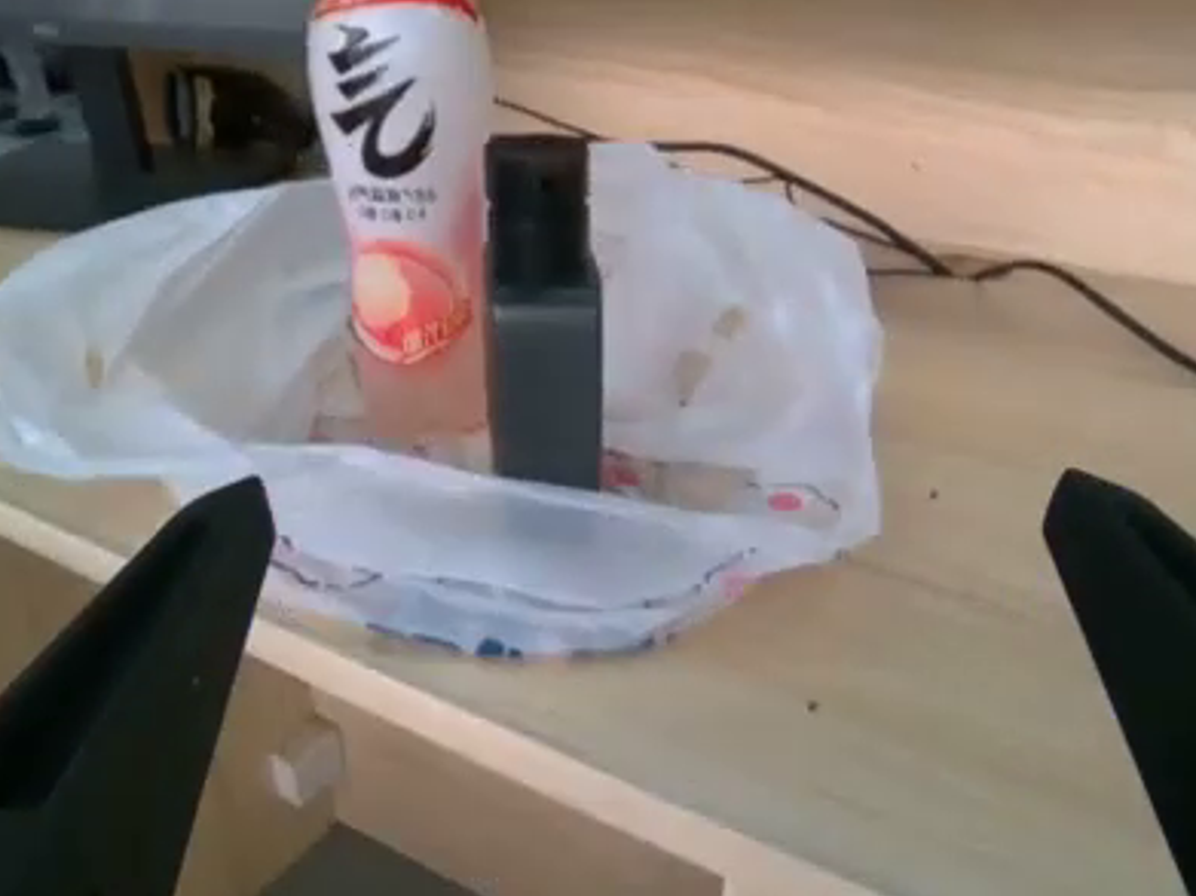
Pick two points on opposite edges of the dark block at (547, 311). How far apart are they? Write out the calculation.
Physical span ~ 3.3 cm
Edges: (489, 312), (599, 311)
Apparent span = sqrt((599 - 489)**2 + (312 - 311)**2) = 110 px
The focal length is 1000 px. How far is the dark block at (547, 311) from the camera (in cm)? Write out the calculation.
Depth = focal length * physical span / apparent span = 1000 * 3.3 / 110 = 30.0 cm
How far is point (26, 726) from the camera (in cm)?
8.2
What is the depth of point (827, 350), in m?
0.369
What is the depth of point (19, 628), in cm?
91.3
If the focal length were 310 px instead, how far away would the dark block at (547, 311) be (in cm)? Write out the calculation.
Depth = focal length * physical span / apparent span = 310 * 3.3 / 110 = 9.3 cm
